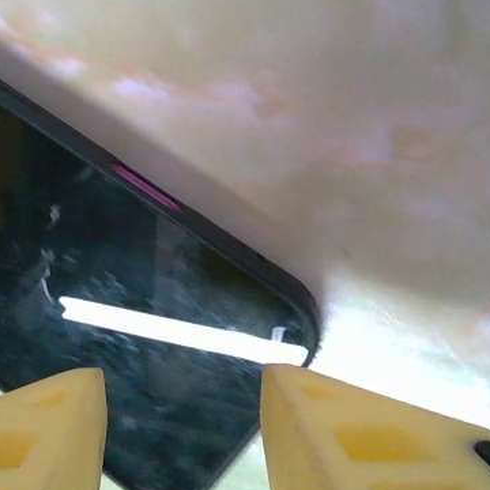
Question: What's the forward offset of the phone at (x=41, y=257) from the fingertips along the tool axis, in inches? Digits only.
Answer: 1.9

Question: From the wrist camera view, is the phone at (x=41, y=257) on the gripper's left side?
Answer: yes

